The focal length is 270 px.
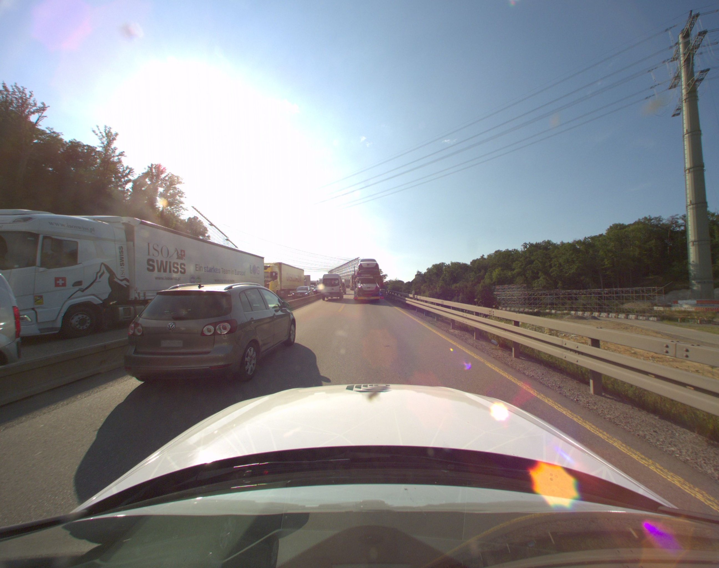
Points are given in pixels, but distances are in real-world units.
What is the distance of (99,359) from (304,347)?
3.75m

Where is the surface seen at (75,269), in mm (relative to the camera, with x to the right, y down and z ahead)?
(-8519, -385, 7916)

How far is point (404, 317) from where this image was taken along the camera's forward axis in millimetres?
12479

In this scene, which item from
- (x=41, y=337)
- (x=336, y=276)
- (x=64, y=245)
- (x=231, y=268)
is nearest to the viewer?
(x=41, y=337)

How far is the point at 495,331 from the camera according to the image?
6124 mm

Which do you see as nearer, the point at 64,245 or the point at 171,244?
the point at 64,245

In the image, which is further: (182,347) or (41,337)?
(41,337)

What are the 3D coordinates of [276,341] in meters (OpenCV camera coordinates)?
(-1.92, 1.28, 5.91)

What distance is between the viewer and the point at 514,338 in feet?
17.6

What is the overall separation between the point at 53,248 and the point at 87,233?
89 cm

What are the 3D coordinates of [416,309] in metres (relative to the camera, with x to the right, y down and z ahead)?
(3.05, 1.59, 15.84)

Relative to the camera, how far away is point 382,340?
24.2 ft

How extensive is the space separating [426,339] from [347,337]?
2.26 metres

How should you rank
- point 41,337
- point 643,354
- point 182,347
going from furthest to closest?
point 643,354, point 41,337, point 182,347

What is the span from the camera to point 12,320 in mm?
4098

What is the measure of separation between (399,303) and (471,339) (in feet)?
48.3

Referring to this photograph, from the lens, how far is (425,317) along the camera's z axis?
12.7 m

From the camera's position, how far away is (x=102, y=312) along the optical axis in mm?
8745

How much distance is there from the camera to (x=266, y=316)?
5078 mm

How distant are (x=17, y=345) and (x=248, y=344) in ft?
11.9

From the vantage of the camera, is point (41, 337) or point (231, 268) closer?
point (41, 337)

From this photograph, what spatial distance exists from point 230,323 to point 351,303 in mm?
18636

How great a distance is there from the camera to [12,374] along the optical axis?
3573mm
